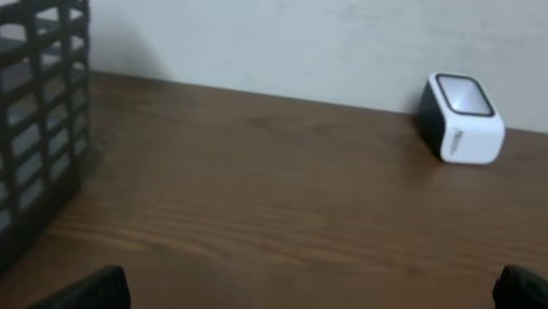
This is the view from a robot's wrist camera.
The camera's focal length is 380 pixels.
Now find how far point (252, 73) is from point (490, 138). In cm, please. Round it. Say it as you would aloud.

Thirty-six centimetres.

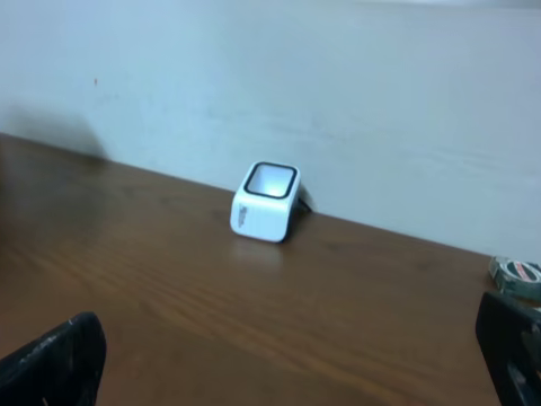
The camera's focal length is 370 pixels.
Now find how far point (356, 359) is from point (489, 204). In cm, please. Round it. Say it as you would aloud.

Thirty-five centimetres.

